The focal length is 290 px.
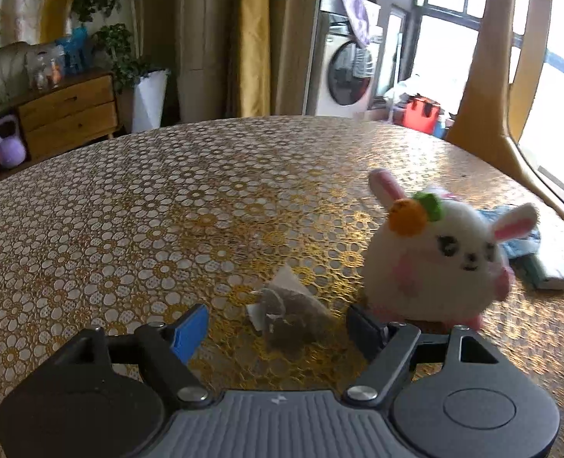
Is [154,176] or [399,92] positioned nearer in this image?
[154,176]

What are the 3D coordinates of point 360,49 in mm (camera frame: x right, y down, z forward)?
(522, -1193, 1603)

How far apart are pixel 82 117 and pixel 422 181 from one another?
1459 millimetres

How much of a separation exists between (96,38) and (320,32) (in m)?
1.25

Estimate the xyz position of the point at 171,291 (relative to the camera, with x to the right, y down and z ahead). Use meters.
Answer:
(-0.081, 0.045, 0.198)

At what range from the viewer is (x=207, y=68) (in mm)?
1356

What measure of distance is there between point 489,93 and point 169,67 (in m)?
1.56

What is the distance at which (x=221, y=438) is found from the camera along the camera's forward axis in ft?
0.14

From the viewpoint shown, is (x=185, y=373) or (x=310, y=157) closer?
(x=185, y=373)

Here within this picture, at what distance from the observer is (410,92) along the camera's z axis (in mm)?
2185

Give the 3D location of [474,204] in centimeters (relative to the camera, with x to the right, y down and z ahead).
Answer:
(27.7, -3.7, 34.8)

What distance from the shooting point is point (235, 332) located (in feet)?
0.59

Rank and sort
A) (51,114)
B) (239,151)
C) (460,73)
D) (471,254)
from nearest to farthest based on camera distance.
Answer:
(471,254), (239,151), (51,114), (460,73)

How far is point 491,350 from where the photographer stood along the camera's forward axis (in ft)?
0.21

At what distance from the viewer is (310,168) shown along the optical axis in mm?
359

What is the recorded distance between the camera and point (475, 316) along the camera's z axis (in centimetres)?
16.1

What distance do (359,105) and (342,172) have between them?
6.153 feet

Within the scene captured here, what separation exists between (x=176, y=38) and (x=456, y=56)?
2.25 metres

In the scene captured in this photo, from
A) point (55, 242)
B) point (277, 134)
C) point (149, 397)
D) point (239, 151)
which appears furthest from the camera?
point (277, 134)

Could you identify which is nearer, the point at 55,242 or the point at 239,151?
the point at 55,242

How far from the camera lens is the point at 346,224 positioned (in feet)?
0.91

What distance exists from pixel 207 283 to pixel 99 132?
1433mm

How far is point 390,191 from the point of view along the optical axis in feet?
0.57
